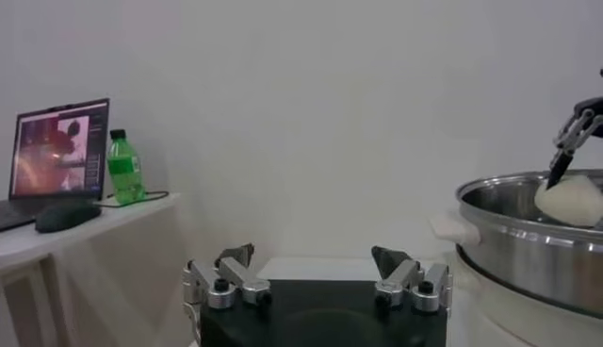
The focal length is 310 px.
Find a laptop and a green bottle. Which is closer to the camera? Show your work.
Laptop: at (58, 149), depth ≈ 82.1 cm
Green bottle: at (123, 168), depth ≈ 69.0 cm
Compare the depths: 69.0 < 82.1
Closer: green bottle
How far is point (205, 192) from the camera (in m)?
0.879
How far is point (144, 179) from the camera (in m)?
0.930
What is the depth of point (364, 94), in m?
0.697
